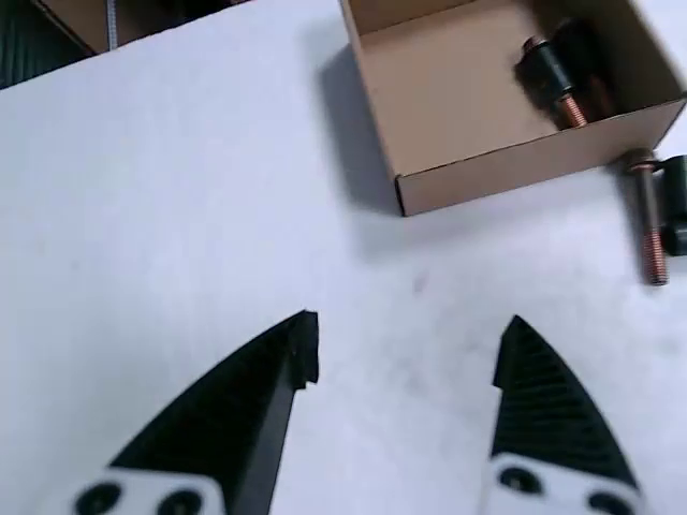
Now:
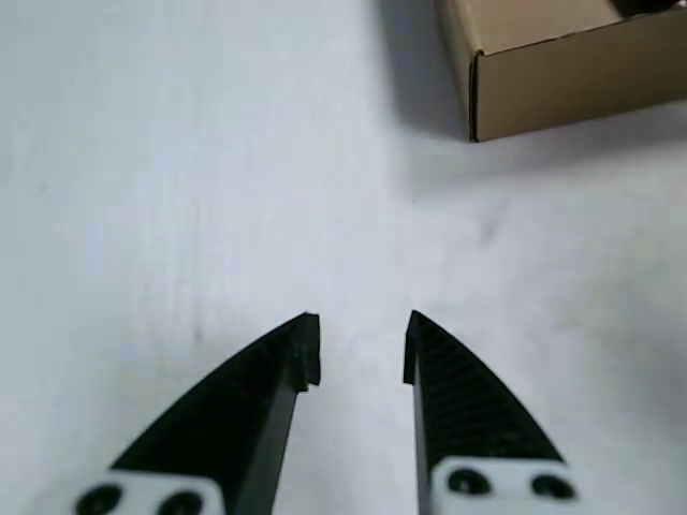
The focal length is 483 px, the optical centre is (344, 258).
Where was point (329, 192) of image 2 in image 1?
[303, 259]
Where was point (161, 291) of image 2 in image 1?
[185, 343]
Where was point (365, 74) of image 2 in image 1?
[322, 162]
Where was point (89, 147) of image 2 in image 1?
[107, 228]
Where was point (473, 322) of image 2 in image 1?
[411, 350]
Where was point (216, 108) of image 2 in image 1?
[208, 192]
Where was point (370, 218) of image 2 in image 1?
[335, 278]
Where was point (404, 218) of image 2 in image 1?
[359, 277]
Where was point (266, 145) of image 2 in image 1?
[252, 222]
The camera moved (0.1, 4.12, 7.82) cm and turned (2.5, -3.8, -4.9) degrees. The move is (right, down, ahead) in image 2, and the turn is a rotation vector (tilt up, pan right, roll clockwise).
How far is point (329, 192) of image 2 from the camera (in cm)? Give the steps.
In image 1: (303, 259)
Lens distortion: small
With the camera's turn undone = (303, 259) rotated by (-2.5, 3.8, 4.9) degrees = (334, 278)
Disparity in y = 278 - 192 = 86 px
Pixels from centre = 278 - 258 = 20 px
Depth = (focal length * move down - pixels from centre * move ahead) / disparity = (483 * 4.12 - 20 * 7.82) / 86 = (1989.96 - 156.4) / 86 = 1833.56 / 86 = 21.3 cm
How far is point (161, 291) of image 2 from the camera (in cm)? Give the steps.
In image 1: (185, 343)
Lens distortion: small
With the camera's turn undone = (185, 343) rotated by (-2.5, 3.8, 4.9) degrees = (211, 351)
Disparity in y = 351 - 291 = 60 px
Pixels from centre = 351 - 258 = 93 px
Depth = (focal length * move down - pixels from centre * move ahead) / disparity = (483 * 4.12 - 93 * 7.82) / 60 = (1989.96 - 727.26) / 60 = 1262.7 / 60 = 21.0 cm
